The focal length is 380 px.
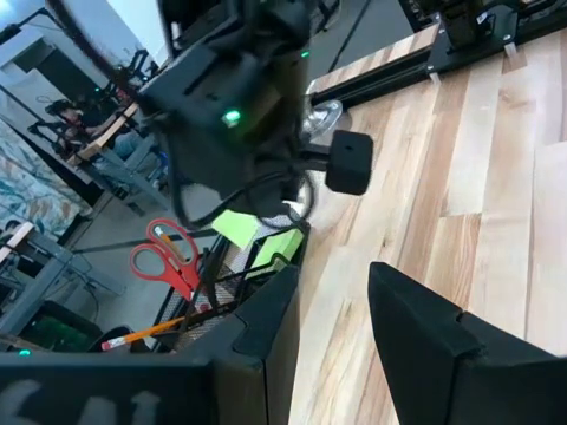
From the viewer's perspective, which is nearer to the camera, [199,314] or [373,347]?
[373,347]

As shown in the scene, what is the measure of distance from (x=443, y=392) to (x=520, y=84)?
50.8 cm

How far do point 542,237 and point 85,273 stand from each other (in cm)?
298.8

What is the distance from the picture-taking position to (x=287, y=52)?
0.23m

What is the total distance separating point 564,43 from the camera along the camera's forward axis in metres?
0.45

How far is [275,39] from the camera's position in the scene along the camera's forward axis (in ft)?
0.74

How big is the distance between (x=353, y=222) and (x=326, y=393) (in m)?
0.21

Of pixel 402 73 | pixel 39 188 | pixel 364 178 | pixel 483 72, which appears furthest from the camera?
pixel 39 188

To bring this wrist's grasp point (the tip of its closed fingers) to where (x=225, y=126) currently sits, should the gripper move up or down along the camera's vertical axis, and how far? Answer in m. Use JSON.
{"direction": "up", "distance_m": 0.066}

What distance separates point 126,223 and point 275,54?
397.7cm

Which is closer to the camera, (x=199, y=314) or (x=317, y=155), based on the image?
(x=317, y=155)

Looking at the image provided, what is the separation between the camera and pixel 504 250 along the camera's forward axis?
325mm

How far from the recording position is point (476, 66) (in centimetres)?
53.7

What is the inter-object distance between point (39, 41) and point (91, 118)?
980 millimetres

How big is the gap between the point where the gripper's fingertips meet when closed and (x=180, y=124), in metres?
0.14

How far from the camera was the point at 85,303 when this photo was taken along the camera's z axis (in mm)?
2875

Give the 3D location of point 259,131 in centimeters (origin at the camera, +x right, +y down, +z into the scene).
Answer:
(-1.4, -4.9, 23.5)

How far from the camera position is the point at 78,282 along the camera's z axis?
112.01 inches

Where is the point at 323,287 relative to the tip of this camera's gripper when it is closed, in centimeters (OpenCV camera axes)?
(3.1, 6.7, 33.2)

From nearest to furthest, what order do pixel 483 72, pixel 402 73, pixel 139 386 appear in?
pixel 139 386, pixel 483 72, pixel 402 73

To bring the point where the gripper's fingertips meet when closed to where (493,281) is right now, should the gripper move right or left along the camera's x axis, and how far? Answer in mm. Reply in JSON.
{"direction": "right", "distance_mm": 163}

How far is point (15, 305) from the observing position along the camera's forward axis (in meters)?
2.33

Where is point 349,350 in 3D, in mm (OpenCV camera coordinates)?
(63, 132, 362)

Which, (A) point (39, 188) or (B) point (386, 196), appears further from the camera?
(A) point (39, 188)

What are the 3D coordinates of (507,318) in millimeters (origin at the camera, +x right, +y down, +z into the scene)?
(175, 83, 287)

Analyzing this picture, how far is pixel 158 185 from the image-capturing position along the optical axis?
11.882 feet

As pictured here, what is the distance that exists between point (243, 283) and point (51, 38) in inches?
170.19
